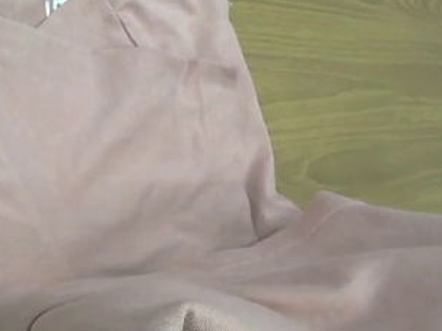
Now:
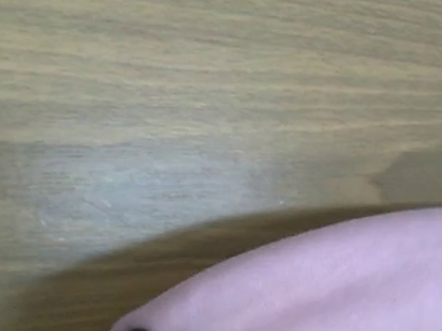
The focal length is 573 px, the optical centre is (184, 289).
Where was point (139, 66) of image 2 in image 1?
out of view
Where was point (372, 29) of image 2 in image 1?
out of view
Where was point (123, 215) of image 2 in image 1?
out of view
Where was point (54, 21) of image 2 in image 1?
out of view
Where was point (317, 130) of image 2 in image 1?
out of view
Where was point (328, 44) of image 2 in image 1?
out of view
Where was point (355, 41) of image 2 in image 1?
out of view
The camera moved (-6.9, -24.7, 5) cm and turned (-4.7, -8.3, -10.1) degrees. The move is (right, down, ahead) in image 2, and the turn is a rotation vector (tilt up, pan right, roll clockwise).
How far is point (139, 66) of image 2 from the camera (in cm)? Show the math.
Match in image 1: out of view, so can't triangulate
Depth by eye ≈ 18.4 cm
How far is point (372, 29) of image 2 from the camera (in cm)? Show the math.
Match in image 1: out of view, so can't triangulate
Depth by eye ≈ 22.6 cm
